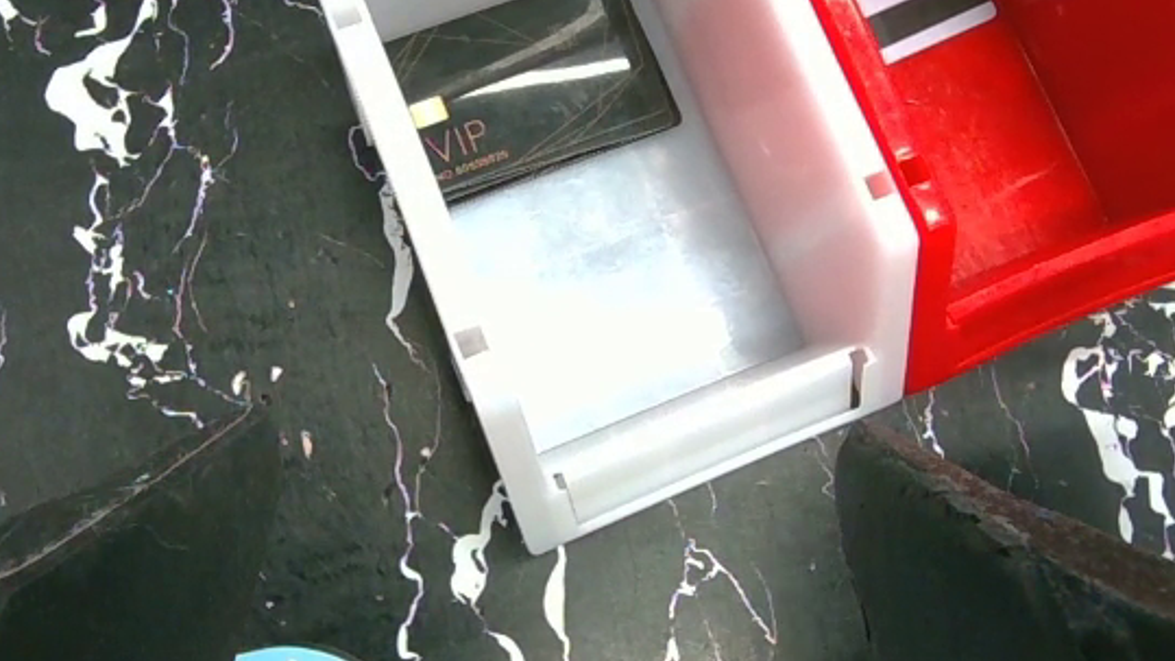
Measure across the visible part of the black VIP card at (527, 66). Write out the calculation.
Real size ≈ 5.7 cm
Edges: (506, 2), (559, 161)
Size in pixels = √((559 − 506)² + (161 − 2)²) = 168 px
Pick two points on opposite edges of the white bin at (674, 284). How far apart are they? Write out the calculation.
Real size ≈ 11.9 cm
Edges: (408, 230), (835, 63)
Size in pixels = √((835 − 408)² + (230 − 63)²) = 458 px
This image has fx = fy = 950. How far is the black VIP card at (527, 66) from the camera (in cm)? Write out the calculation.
Distance from the camera = focal length × real size ÷ size in pixels = 950 × 5.7 ÷ 168 = 32.2 cm
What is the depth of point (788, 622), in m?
0.297
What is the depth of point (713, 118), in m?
0.315
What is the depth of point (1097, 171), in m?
0.325
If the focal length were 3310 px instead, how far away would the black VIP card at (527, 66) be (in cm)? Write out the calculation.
Distance from the camera = focal length × real size ÷ size in pixels = 3310 × 5.7 ÷ 168 = 112.3 cm
